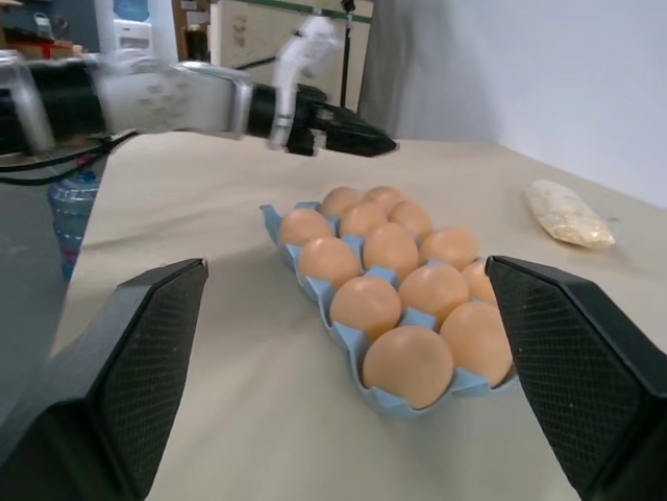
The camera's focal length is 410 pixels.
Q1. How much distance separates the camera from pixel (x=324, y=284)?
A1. 26.1 centimetres

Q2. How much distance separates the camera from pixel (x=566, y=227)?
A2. 44.6 centimetres

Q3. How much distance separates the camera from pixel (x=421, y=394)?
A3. 19.4 centimetres

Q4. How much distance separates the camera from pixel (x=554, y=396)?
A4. 7.6 centimetres

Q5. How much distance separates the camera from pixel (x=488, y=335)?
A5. 22.1 centimetres

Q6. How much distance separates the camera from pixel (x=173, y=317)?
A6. 8.0 centimetres

